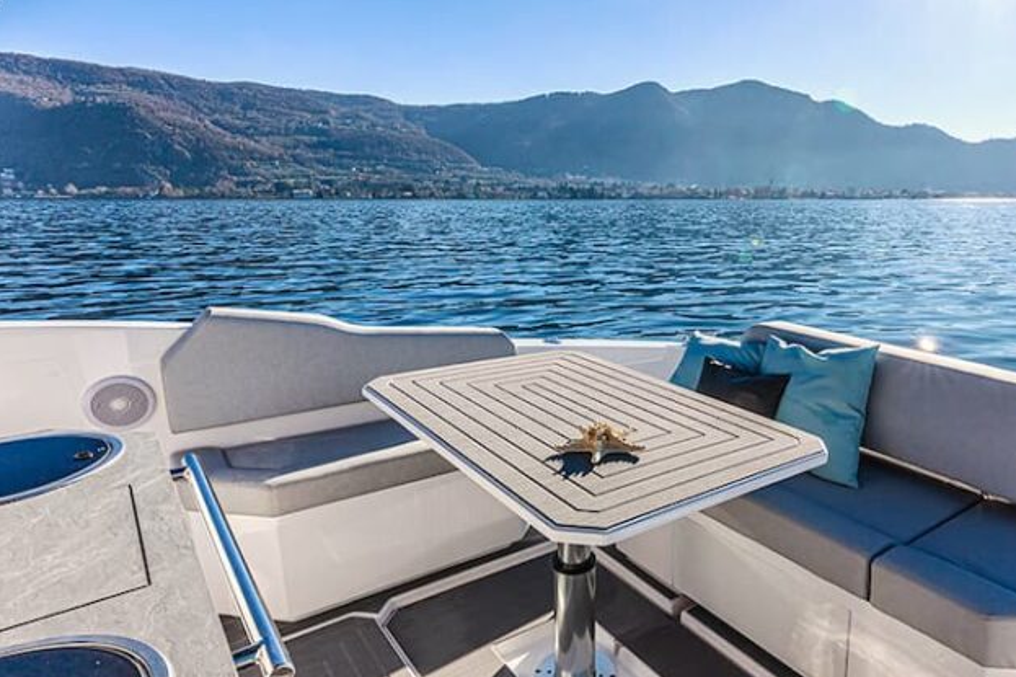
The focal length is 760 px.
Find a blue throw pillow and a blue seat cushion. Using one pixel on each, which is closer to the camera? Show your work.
Blue throw pillow: pixel (826, 398), depth ≈ 214.9 cm
Blue seat cushion: pixel (842, 519), depth ≈ 185.4 cm
Depths: 185.4 < 214.9
Answer: blue seat cushion
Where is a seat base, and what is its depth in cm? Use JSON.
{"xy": [894, 663], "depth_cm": 169.4}
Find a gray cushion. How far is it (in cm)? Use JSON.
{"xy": [974, 428], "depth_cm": 196.7}
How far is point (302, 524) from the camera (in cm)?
214.3
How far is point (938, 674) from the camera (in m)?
1.618
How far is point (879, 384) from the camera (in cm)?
218.3
